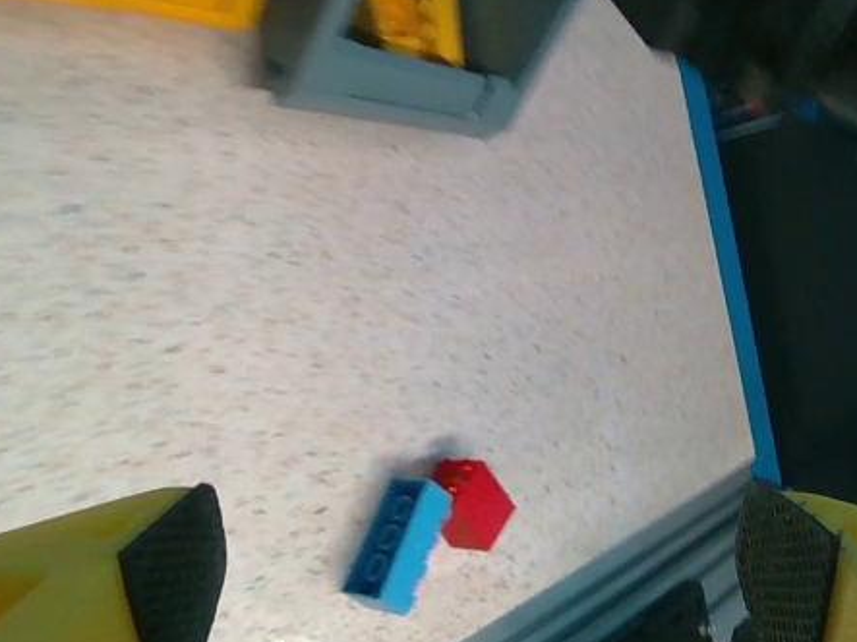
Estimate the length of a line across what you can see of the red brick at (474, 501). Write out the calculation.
Real size: about 5.1 cm
Edge pixels: (466, 458), (485, 551)
Size in pixels = sqrt((485 - 466)^2 + (551 - 458)^2) = 95 px
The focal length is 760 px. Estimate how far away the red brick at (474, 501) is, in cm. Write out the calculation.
Depth = focal length * real size / size in pixels = 760 * 5.1 / 95 = 40.8 cm
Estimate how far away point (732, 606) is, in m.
0.637
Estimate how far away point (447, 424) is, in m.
0.447
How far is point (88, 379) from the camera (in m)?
0.310
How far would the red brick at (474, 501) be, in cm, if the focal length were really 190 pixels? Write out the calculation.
Depth = focal length * real size / size in pixels = 190 * 5.1 / 95 = 10.2 cm
